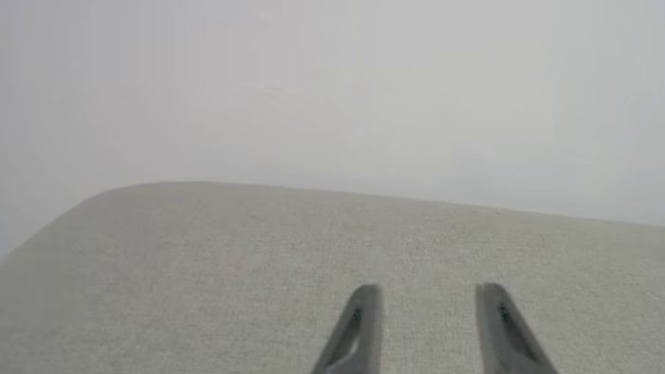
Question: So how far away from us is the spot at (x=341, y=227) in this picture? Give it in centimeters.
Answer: It's roughly 42.9cm from the lens.

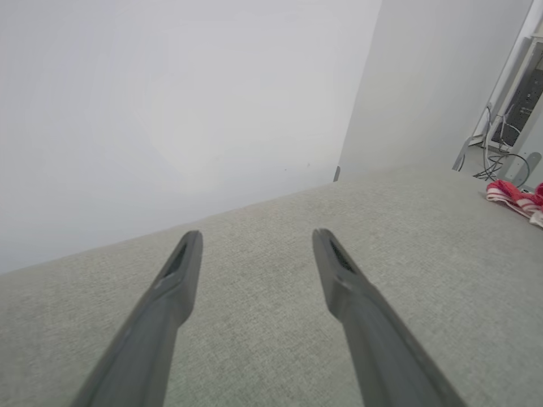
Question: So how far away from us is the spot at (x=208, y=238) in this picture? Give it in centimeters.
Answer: It's roughly 27.3cm from the lens.

